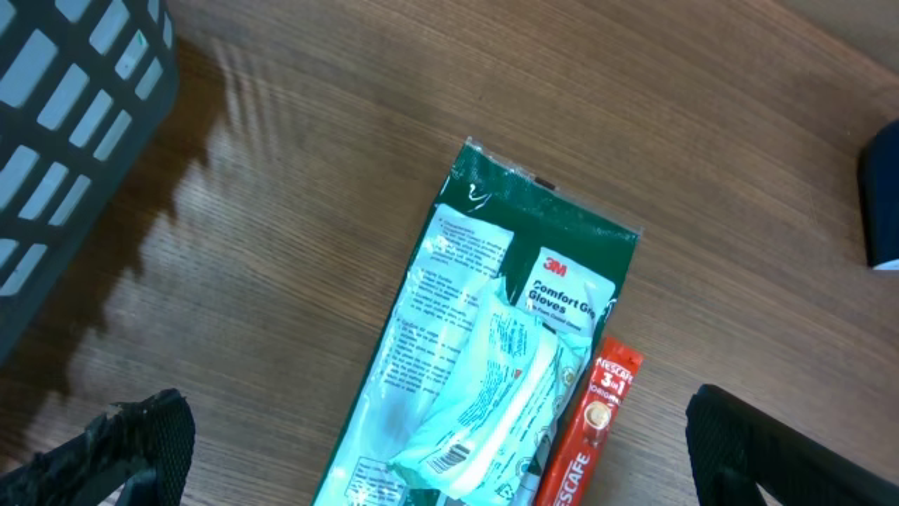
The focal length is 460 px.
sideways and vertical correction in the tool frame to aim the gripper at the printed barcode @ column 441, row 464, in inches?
left by 0.2 and down by 5.3
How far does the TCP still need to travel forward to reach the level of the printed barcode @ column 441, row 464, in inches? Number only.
3.8
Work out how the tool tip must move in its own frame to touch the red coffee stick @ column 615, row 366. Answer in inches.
right by 4.3, down by 5.0 and forward by 6.6
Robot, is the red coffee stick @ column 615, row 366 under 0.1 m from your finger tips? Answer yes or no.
no
